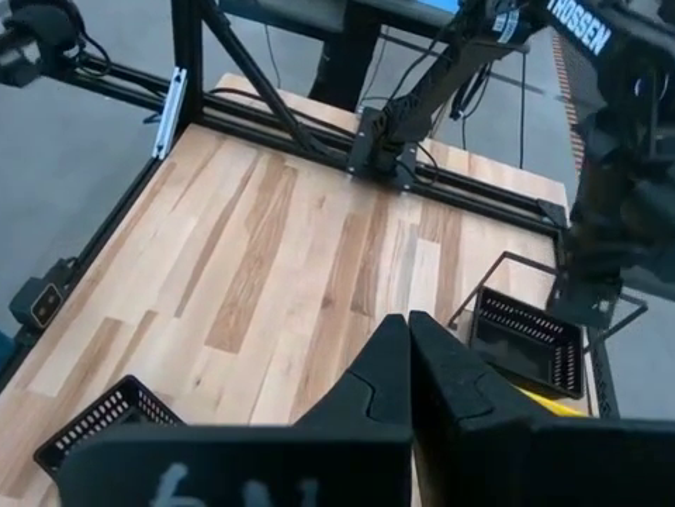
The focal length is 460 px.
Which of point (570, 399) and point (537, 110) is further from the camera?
point (537, 110)

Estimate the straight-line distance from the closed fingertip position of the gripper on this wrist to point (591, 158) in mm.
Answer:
339

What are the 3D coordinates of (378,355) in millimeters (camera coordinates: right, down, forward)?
(7, 18, 80)

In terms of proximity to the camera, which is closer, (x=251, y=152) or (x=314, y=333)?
(x=314, y=333)

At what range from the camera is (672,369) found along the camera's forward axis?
1.830 metres

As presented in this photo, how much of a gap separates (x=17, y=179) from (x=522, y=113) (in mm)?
2710

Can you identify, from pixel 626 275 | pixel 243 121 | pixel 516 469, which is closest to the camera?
pixel 516 469

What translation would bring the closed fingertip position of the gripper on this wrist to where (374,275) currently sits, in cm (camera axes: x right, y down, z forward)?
(4.6, 1.6, 63.0)

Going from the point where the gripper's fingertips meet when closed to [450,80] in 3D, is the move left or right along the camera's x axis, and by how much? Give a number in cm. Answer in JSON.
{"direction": "right", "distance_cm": 13.8}

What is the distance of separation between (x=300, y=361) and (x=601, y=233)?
1.324 feet

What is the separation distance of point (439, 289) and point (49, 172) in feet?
5.631

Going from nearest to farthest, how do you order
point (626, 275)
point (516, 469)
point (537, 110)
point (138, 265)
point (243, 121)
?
point (516, 469), point (626, 275), point (138, 265), point (243, 121), point (537, 110)

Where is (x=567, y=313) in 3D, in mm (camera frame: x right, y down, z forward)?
(211, 55, 408)

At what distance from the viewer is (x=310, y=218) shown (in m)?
0.785

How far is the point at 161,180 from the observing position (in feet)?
2.520

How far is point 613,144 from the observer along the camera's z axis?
35.2cm

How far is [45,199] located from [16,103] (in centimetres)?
58.5

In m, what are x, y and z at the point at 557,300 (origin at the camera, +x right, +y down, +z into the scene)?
(0.203, 0.043, 0.410)

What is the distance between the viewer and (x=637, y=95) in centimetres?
32.7

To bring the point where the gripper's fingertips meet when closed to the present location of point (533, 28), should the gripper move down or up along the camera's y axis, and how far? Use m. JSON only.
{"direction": "up", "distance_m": 0.277}

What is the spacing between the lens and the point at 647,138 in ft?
1.051

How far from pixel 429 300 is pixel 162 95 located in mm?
627

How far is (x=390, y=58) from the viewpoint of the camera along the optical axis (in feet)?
9.371

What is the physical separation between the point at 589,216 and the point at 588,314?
0.089 metres

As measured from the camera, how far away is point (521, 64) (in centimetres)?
328.3

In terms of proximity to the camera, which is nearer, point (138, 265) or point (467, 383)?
point (467, 383)

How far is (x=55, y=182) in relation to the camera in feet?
5.887
